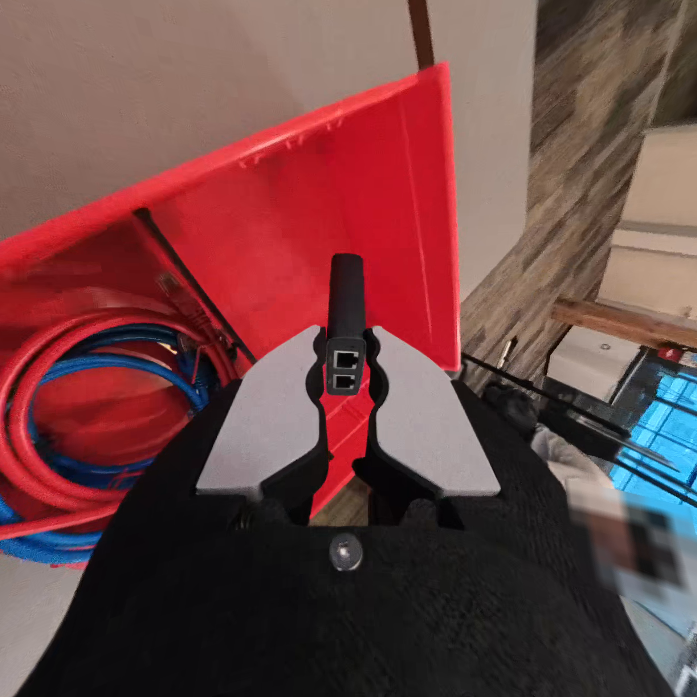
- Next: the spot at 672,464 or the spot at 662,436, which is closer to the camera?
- the spot at 672,464
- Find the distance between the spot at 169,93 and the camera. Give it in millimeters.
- 152 mm
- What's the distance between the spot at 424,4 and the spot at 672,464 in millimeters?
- 1518 mm
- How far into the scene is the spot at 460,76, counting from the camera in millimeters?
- 263 mm
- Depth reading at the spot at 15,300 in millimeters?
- 146 mm
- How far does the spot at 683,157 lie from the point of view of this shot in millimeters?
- 2598 mm
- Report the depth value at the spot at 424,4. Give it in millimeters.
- 217 mm
